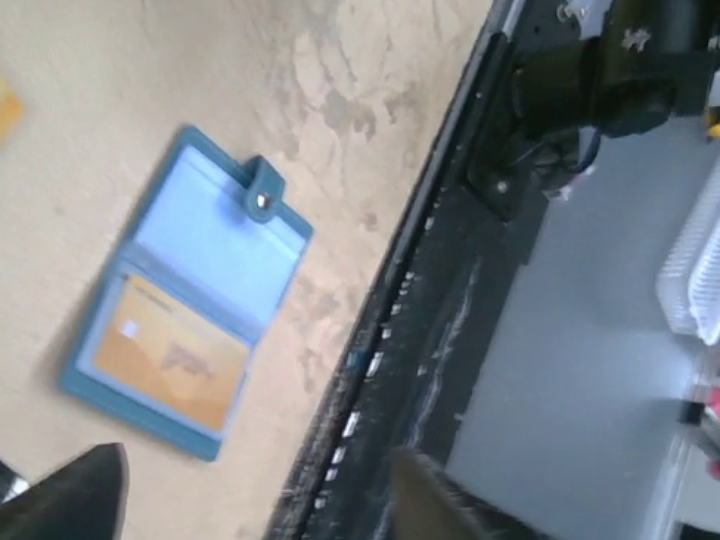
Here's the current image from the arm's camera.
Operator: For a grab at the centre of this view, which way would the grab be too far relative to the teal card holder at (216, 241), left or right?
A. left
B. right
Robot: B
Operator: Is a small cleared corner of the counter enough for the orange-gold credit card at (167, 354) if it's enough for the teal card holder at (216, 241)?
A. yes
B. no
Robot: A
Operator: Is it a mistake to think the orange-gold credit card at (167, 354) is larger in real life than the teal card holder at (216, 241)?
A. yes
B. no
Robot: A
